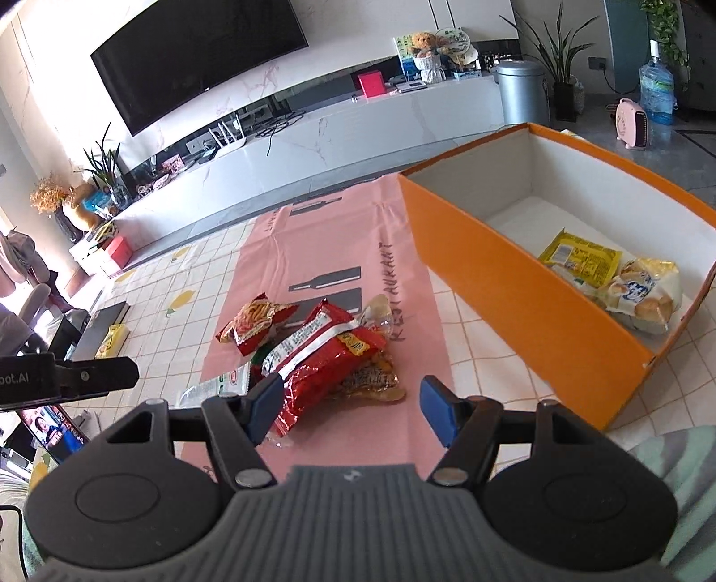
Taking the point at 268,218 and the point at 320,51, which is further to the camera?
the point at 320,51

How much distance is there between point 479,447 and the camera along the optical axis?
66 millimetres

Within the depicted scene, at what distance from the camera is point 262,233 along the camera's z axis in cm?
57.3

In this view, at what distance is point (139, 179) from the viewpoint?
190.3 centimetres

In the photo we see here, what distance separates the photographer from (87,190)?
5.693 ft

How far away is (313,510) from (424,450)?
22.3 centimetres

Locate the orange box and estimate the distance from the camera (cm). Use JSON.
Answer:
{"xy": [506, 287], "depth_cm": 24.3}

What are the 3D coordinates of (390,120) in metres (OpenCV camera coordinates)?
(0.185, -0.911, 1.516)

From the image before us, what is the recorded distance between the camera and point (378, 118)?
4.944 ft

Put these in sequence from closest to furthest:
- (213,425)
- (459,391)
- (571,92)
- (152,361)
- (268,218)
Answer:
(213,425), (459,391), (152,361), (268,218), (571,92)

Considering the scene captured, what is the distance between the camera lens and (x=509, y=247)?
212mm

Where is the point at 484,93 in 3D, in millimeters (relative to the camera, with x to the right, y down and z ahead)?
(670, -1067, 1388)

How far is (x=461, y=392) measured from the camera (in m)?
0.267

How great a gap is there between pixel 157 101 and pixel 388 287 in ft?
6.353

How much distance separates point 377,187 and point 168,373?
442mm

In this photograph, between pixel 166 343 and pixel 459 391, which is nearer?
pixel 459 391

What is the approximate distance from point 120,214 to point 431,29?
2201 millimetres

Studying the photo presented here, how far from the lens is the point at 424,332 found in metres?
0.324
